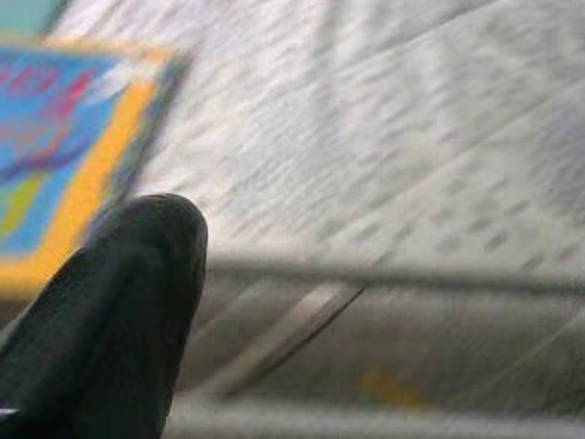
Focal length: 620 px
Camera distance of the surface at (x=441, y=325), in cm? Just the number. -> 25.3
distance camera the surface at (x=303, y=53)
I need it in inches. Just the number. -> 14.9
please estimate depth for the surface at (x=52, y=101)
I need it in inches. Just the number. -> 13.1
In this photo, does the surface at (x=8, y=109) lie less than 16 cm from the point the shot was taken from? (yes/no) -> no
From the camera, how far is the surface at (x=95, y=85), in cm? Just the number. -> 34.5
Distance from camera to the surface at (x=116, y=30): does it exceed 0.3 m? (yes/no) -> yes
